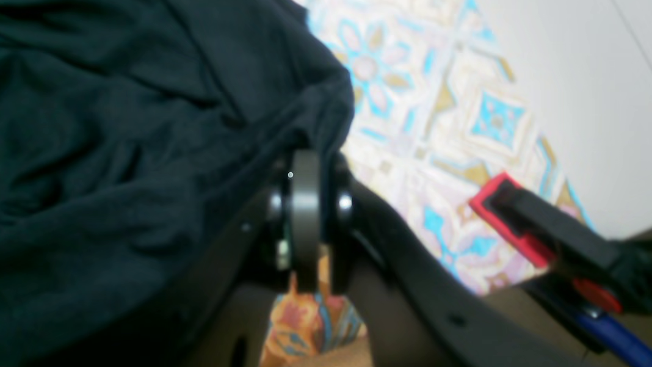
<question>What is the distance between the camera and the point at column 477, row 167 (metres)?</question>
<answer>Looks like 0.206 m.</answer>
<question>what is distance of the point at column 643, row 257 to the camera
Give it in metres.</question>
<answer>I'd say 0.171 m.</answer>
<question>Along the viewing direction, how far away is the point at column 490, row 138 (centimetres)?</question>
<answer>Roughly 21.0 cm from the viewpoint.</answer>
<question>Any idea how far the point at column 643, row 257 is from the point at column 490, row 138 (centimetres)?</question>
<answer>Just about 9.7 cm.</answer>
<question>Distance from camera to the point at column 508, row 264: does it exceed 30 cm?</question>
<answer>no</answer>
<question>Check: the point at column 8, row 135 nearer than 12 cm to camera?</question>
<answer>no</answer>
